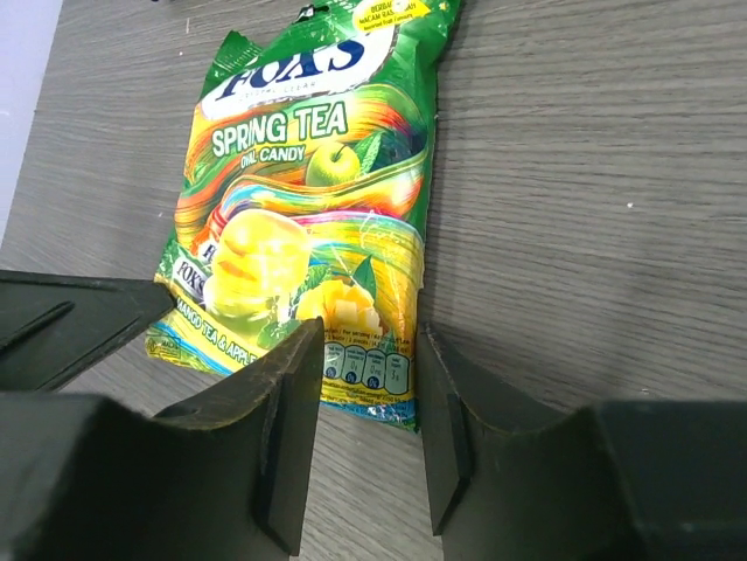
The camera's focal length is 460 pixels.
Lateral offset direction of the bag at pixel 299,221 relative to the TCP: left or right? Left, as far as I can tell.
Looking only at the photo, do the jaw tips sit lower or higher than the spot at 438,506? In the photo, the jaw tips appear higher than the spot at 438,506.
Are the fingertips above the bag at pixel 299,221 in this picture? No.
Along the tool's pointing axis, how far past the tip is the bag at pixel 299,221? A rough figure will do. 4 centimeters.
